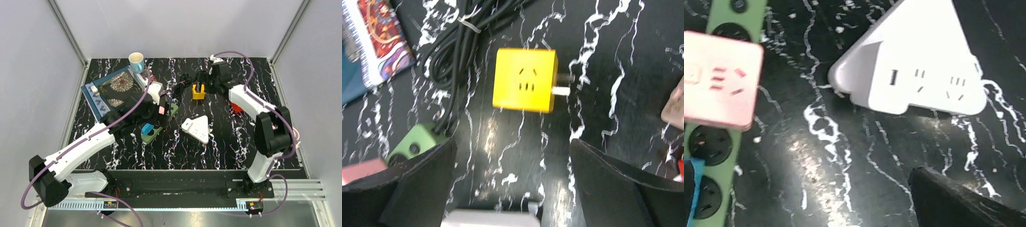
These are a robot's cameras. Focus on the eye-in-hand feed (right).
**For this frame, decide whether the end effector is aligned with the pink cube plug at pixel (x=714, y=78) to within 4 centimeters.**
No.

**Estimate the straight-line distance from the gripper tips to the green power strip at pixel (x=712, y=155). (Unit: centimeters) Leave out the unit.**
18.0

**Would the gripper still be short of the pink cube plug at pixel (x=714, y=78) after advancing 4 centimeters in the direction it points?**
Yes.

